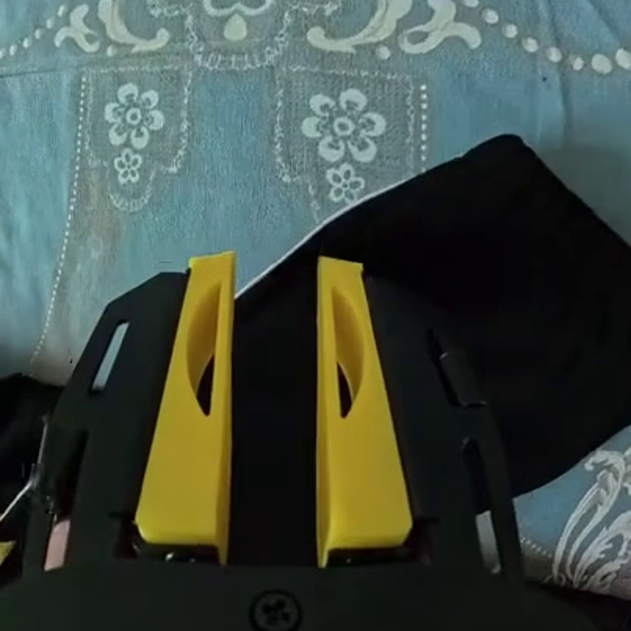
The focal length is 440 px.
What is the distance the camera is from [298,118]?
229 millimetres

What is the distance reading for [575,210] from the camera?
0.688ft

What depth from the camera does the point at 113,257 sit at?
10.30 inches

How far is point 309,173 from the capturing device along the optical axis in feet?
0.77

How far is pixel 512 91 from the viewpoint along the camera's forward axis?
0.689 feet

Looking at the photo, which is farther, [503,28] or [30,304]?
[30,304]

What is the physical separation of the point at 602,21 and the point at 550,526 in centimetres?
31.2

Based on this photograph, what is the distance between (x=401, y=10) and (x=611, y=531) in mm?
355

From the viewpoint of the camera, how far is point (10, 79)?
250mm

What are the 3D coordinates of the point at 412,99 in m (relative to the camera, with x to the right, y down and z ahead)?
(0.055, -0.116, 0.220)

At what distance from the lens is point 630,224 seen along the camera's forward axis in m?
0.21

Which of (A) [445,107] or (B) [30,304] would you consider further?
(B) [30,304]

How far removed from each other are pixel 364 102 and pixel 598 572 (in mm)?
351

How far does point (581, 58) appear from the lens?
199 mm

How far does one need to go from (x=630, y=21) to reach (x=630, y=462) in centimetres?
26.9

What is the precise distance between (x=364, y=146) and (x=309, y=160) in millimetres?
31

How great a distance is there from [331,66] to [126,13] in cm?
14.6

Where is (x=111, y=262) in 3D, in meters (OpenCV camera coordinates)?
(-0.131, -0.033, 0.263)

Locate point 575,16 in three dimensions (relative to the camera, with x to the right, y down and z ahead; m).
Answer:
(0.156, -0.167, 0.193)

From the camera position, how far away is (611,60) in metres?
0.20
